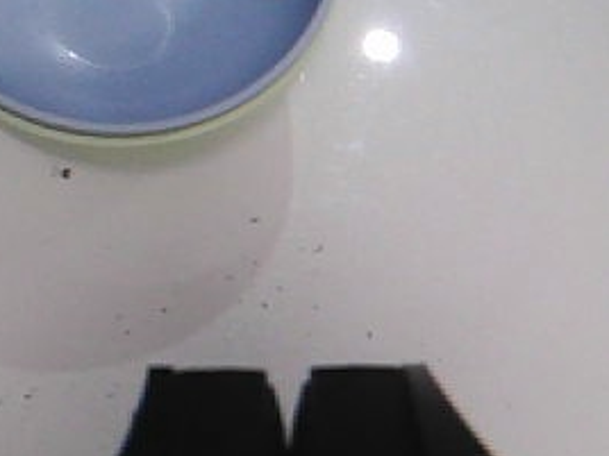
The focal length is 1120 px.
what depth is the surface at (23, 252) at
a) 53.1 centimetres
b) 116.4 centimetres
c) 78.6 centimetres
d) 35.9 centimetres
d
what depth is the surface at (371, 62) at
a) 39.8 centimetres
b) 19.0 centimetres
a
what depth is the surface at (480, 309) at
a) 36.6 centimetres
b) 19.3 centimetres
a
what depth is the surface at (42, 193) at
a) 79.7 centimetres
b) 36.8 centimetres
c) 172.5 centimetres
b
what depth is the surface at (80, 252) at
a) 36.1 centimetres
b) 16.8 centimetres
a
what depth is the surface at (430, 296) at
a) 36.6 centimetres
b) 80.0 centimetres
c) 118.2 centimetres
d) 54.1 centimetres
a
